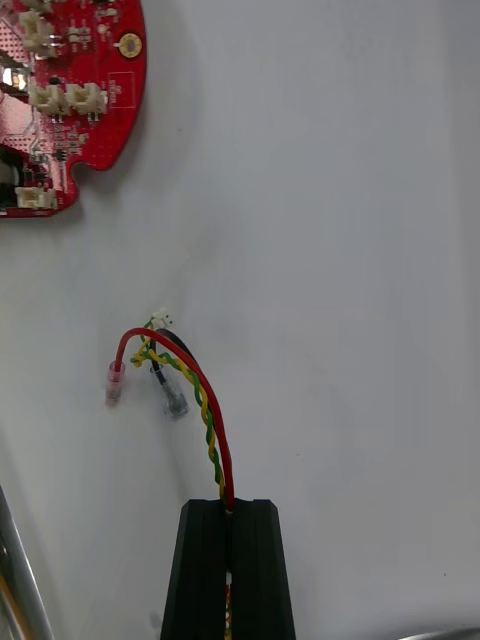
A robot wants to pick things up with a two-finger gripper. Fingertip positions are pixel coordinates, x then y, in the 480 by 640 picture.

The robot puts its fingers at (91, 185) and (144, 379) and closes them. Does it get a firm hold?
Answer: No

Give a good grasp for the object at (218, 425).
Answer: [[157, 405], [227, 339]]

